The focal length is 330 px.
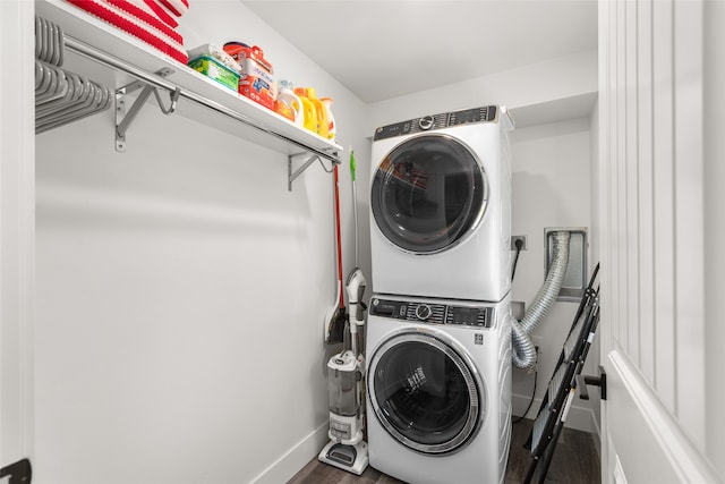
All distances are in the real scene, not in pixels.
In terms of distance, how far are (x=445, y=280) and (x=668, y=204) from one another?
144 cm

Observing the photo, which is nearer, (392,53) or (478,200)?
(478,200)

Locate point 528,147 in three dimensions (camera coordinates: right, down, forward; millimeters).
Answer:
(1284, -727, 2559)

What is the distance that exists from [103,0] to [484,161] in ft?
5.07

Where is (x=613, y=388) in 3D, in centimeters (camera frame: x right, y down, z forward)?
(55, 32, 72)

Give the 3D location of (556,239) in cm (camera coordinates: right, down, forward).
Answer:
(143, -2, 243)

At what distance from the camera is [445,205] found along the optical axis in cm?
180

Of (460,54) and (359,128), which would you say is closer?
(460,54)

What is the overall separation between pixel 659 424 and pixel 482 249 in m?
1.32

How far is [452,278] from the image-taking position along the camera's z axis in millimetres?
1773

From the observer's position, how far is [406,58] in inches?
85.8

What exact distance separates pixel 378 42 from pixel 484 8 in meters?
0.61

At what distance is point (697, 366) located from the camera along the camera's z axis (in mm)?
309

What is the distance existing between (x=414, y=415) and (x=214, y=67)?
1.88 metres

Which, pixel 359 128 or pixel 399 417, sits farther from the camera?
pixel 359 128

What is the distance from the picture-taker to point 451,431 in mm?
1689

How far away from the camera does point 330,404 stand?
211 centimetres

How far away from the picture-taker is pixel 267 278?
5.92 ft

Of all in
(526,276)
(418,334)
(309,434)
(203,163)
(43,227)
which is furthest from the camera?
(526,276)

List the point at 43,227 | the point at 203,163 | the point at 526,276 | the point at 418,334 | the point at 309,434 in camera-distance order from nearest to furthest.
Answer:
the point at 43,227 < the point at 203,163 < the point at 418,334 < the point at 309,434 < the point at 526,276

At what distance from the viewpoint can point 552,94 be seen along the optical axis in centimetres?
215

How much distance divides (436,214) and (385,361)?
867 millimetres

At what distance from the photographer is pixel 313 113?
1.71 m
